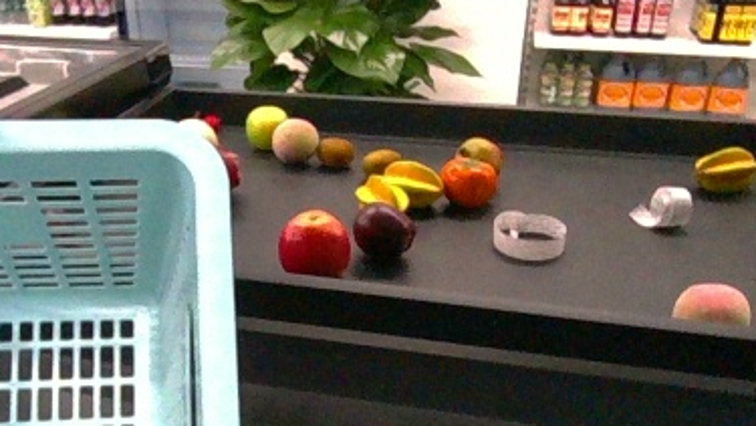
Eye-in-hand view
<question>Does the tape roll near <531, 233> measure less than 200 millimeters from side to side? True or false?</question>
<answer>True</answer>
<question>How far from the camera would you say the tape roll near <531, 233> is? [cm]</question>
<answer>Roughly 114.3 centimeters</answer>
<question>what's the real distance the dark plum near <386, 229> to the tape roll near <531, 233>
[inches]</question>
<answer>Roughly 8.6 inches</answer>
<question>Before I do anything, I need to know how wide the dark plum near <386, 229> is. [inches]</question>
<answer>Roughly 3.4 inches</answer>
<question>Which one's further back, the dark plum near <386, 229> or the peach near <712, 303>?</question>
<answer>The dark plum</answer>
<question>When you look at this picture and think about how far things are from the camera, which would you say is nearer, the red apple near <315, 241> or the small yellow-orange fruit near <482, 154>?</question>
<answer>The red apple</answer>
